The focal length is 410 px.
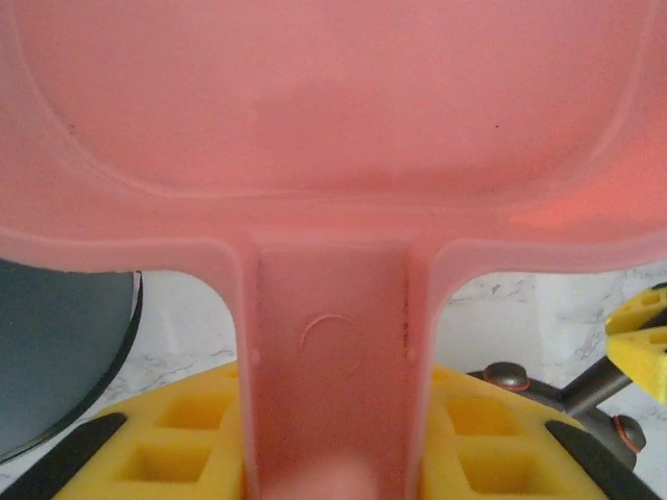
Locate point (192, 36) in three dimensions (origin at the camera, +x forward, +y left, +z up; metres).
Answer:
(0.081, 0.028, 0.042)

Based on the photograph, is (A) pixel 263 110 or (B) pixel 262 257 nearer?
(B) pixel 262 257

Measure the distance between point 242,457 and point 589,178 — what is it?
0.08 m

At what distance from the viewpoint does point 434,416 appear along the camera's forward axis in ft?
0.21

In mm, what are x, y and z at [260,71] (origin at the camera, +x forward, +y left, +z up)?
(82, 15, 36)

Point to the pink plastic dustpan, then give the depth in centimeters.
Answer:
(335, 116), 8.4 centimeters

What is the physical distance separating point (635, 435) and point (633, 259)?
31.1 cm

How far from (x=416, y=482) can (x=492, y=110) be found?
0.227 ft

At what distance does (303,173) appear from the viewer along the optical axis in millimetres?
87

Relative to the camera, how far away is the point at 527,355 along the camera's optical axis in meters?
0.41

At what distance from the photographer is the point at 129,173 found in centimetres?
8.6

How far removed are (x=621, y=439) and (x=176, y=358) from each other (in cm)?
33.3

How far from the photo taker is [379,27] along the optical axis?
0.08 metres

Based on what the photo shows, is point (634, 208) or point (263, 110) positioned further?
point (263, 110)

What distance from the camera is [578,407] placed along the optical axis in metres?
0.27

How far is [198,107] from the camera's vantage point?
84 millimetres

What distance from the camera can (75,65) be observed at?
0.267 feet

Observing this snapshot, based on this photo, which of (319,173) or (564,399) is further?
(564,399)
